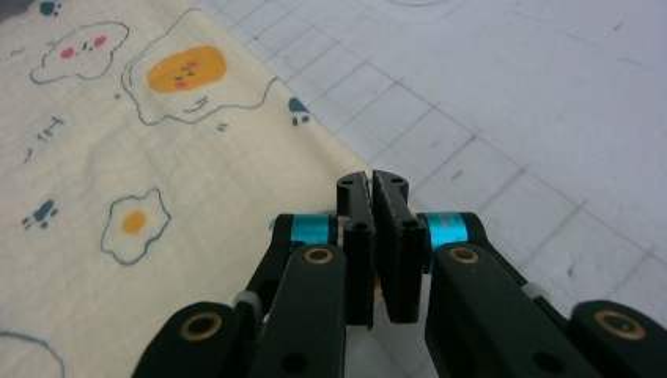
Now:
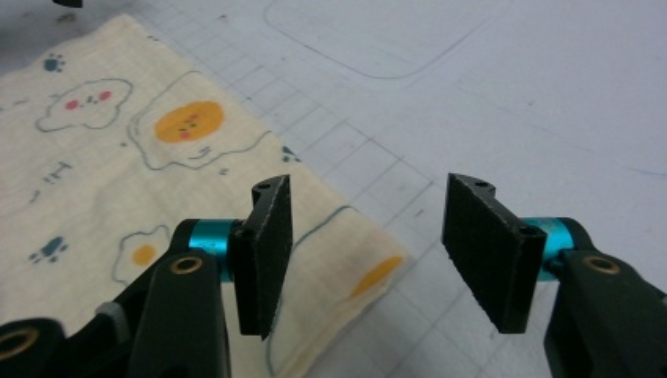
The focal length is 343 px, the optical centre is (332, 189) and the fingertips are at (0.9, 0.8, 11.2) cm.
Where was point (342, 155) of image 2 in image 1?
[362, 103]
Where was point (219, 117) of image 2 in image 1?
[220, 65]
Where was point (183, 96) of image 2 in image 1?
[182, 40]
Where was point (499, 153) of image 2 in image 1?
[567, 96]
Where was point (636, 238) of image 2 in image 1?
out of view
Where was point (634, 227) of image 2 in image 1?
out of view
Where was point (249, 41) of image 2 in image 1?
out of view
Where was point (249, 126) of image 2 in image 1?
[253, 74]
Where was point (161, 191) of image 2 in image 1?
[154, 149]
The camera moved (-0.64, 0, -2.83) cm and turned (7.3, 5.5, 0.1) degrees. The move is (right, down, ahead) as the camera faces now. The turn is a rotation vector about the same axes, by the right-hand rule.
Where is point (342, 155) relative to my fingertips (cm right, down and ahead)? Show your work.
In image 1: (362, 103)
Lens distortion: small
With the camera's turn undone = (362, 103) rotated by (-7.3, -5.5, -0.1) degrees = (329, 148)
Shift in x = 329 - 342 = -13 px
Pixels from centre = 329 - 332 = -3 px
Depth = (focal length * move right - pixels from centre * move ahead) / shift = (343 * (-0.64) - (-3) * (-2.83)) / (-13) = (-219.52 - 8.49) / (-13) = -228.01 / (-13) = 17.5 cm
Right of the camera = (x - centre x) * depth / focal length = (342 - 332) * 17.5 / 343 = 0.5 cm
Down from the camera = (y - centre y) * depth / focal length = (155 - 189) * 17.5 / 343 = -1.7 cm
From the fingertips = (right, down, depth) - fingertips = (0.5, -1.7, 17.5) - (0.9, 0.8, 11.2) = (-0.4, -2.5, 6.3) cm
Would closing now pinch that exact spot? no
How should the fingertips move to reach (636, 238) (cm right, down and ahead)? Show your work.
In image 1: out of view, so can't triangulate
Estimated depth: about 12.9 cm
Right of the camera: about 11.6 cm
Down from the camera: about 1.9 cm
From the fingertips = (right, down, depth) - fingertips = (11.6, 1.9, 12.9) - (0.9, 0.8, 11.2) = (10.7, 1.1, 1.7) cm
Would closing now pinch that exact spot? no
